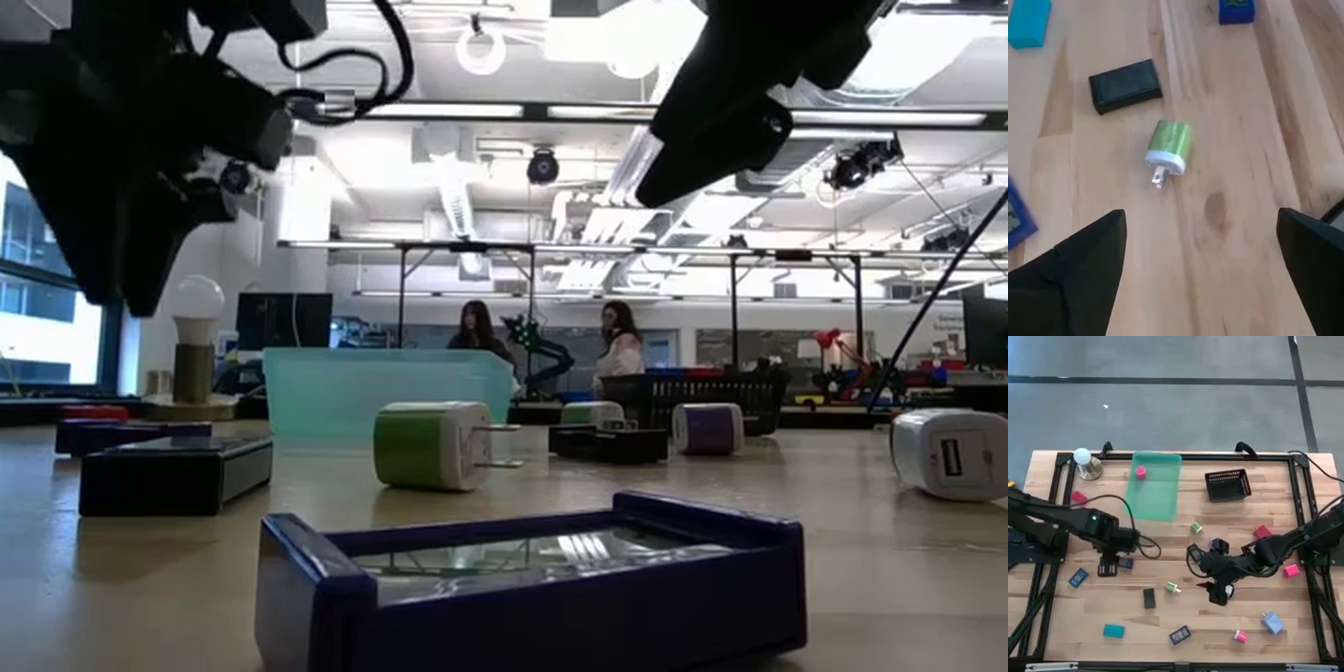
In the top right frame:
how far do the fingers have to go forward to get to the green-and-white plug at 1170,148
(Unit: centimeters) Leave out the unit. 12.4
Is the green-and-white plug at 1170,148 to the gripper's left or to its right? left
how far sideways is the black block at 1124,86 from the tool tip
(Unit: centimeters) left by 6.0
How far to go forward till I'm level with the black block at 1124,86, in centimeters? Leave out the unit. 18.4
